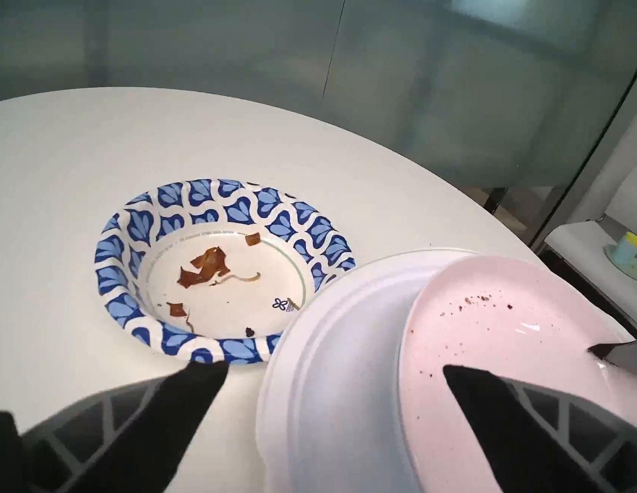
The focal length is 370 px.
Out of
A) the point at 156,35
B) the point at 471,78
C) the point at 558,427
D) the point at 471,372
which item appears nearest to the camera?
the point at 558,427

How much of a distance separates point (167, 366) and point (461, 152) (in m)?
1.122

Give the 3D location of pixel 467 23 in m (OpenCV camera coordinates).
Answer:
(0.352, -0.541, 0.832)

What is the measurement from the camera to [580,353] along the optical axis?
21.5 cm

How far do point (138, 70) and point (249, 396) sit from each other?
0.663m

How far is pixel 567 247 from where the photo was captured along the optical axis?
113.8 centimetres

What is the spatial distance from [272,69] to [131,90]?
29.8cm

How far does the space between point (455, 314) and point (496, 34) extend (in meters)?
0.969

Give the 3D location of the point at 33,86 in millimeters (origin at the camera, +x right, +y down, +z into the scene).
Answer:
(-504, -287, 586)

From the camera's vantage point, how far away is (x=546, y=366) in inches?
8.18

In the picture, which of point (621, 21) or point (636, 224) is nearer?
point (621, 21)

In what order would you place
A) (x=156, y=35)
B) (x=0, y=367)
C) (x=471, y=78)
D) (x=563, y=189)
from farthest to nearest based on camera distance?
(x=563, y=189) > (x=471, y=78) > (x=156, y=35) > (x=0, y=367)

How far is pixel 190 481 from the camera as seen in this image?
0.578ft

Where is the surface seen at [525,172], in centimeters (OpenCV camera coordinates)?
(79.5, -29.4, 134.4)

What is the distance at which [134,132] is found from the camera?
457mm

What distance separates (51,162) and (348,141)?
397mm

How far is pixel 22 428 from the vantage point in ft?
0.572

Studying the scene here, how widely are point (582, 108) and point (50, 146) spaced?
1.561 m

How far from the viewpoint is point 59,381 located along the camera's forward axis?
20.2 cm

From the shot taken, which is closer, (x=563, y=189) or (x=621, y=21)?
(x=621, y=21)

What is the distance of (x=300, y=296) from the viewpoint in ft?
0.970

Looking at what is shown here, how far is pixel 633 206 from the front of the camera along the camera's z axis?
119.4cm
